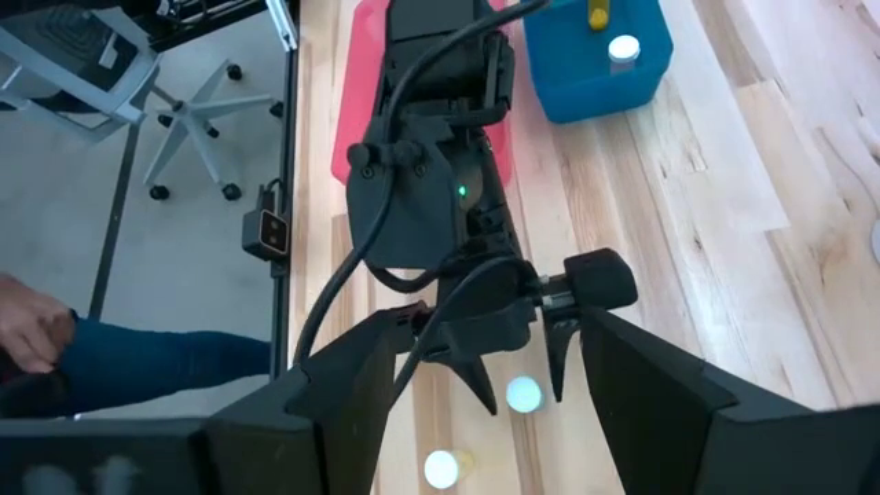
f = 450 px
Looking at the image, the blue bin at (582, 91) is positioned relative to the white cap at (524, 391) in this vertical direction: up.
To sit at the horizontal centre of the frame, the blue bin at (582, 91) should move left.
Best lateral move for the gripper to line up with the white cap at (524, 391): right.
